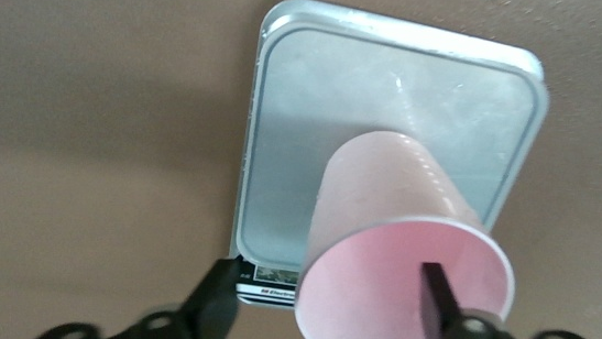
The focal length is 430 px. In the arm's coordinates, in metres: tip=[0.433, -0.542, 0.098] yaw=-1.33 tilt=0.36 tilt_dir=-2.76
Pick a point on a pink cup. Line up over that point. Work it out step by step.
Pink cup: pixel (390, 216)
Going straight down, the gripper lands at: (328, 285)
Error right in the picture ≈ 0.022 m
Error up in the picture ≈ 0.043 m
Picture right, in the arm's axes = (cos(yaw), sin(yaw)) = (cos(-1.33), sin(-1.33)) = (0.238, -0.971)
Picture up, in the arm's axes = (-sin(yaw), cos(yaw)) = (0.971, 0.238)
Move = error right × picture right + error up × picture up = 0.022 × (0.238, -0.971) + 0.043 × (0.971, 0.238) = (0.047, -0.011) m
Goal = tip + move = (0.433, -0.542) + (0.047, -0.011) = (0.480, -0.553) m
Length of the move = √(0.047² + (-0.011)²) = 0.048 m
Lined up already (within 0.02 m)? 0.048 ≥ 0.02, so no
